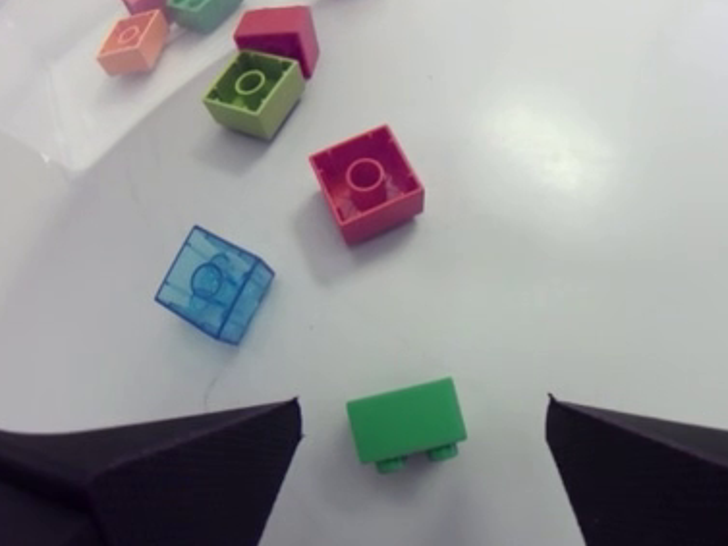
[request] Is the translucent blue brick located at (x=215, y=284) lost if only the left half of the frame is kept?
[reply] No.
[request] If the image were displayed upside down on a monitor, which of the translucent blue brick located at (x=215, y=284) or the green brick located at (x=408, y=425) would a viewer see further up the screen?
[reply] The green brick.
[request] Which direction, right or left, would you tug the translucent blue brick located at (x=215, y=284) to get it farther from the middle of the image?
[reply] Left.
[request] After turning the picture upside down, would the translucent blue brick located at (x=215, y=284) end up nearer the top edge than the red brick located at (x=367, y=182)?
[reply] Yes.
